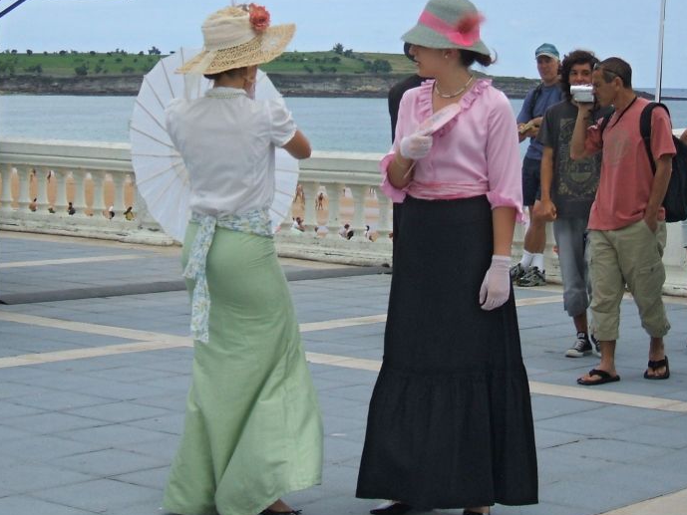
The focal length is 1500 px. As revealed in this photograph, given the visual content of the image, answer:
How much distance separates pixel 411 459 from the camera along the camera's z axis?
17.6 feet

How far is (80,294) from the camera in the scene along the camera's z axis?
11.5m

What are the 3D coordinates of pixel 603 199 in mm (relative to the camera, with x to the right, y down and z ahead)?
(1442, -320, 8267)

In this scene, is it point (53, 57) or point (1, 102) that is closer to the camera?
point (53, 57)

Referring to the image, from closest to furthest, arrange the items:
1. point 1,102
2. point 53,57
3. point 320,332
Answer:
point 320,332 → point 53,57 → point 1,102

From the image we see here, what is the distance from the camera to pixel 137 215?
15.6 meters

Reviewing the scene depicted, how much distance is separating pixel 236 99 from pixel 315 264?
849 centimetres

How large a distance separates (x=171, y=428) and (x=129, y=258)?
7.22 metres

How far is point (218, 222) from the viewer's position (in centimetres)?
545

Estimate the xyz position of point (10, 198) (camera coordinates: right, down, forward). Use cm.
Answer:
(-371, -66, 1669)

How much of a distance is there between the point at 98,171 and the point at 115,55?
12.5 metres

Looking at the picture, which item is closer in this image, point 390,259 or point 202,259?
point 202,259

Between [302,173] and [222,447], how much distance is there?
875 centimetres

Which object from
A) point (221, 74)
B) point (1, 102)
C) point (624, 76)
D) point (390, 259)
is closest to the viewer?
point (221, 74)

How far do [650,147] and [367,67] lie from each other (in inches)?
1014

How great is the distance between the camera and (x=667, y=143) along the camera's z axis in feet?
26.5

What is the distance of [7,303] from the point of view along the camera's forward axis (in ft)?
36.5

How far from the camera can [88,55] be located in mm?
27234

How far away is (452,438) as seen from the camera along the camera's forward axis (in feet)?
17.5

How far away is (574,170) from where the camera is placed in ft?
29.3

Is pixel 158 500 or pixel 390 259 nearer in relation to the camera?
pixel 158 500

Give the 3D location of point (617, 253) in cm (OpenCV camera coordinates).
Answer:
(151, -2, 823)

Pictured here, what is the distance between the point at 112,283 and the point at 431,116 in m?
7.28
